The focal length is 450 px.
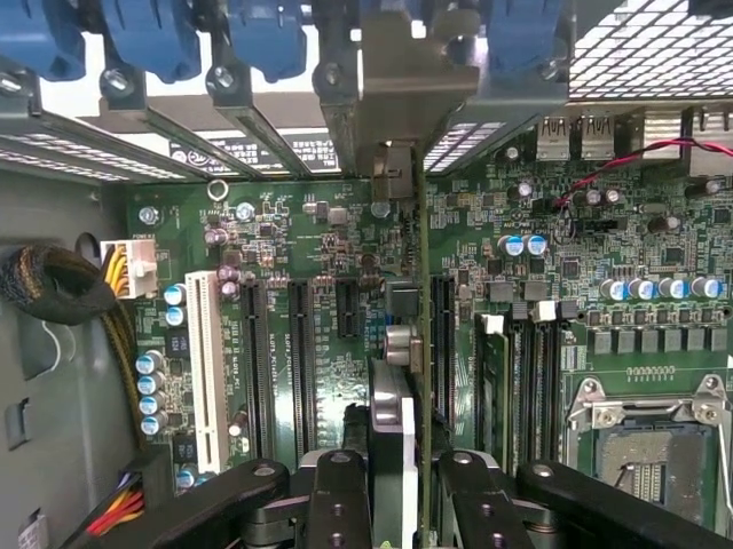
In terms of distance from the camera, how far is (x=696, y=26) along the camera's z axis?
0.329ft

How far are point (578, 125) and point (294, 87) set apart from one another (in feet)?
0.446

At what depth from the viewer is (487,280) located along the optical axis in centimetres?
19.8

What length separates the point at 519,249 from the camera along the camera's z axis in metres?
0.190

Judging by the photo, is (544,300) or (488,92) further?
(544,300)

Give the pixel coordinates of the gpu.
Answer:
(422, 343)

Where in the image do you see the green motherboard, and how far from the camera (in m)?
[309, 229], 0.195 m

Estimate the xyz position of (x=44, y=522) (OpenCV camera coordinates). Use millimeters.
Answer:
(-110, 83, 152)

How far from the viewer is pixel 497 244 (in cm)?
19.6

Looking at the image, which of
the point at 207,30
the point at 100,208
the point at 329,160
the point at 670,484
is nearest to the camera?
the point at 207,30

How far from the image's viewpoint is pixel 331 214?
7.62 inches

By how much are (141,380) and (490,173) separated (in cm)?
17.4

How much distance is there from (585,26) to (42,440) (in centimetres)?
19.8

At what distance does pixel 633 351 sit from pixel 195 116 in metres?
0.200

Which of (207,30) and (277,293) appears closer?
(207,30)

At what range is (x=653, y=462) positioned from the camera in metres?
0.205

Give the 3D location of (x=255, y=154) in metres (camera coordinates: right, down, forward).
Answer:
(-0.035, -0.039, 0.142)

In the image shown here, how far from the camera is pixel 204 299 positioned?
0.608ft

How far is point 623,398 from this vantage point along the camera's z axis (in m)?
0.203
